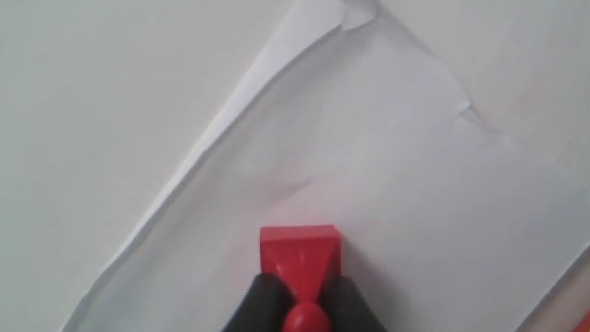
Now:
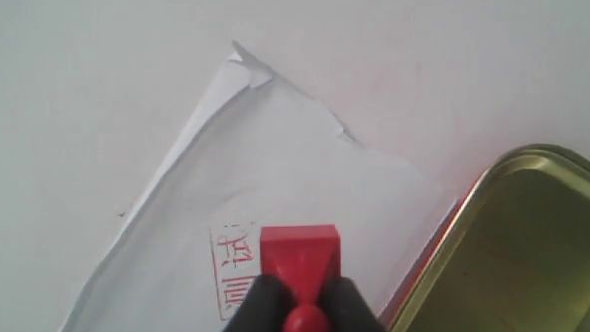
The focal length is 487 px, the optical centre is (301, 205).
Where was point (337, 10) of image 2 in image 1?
out of view
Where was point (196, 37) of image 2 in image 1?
out of view
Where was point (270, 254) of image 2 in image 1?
moved
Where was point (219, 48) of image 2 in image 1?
out of view
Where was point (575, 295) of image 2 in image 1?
out of view
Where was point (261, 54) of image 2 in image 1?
out of view
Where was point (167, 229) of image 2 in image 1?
[201, 224]
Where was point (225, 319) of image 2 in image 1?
out of view
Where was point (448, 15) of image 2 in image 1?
out of view
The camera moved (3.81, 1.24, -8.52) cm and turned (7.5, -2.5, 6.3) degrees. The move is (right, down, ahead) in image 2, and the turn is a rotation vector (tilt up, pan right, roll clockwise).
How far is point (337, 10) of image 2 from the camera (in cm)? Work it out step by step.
In image 1: out of view, so can't triangulate
Depth ≈ 20.1 cm
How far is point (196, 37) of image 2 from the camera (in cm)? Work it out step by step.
In image 1: out of view, so can't triangulate
Depth ≈ 20.0 cm
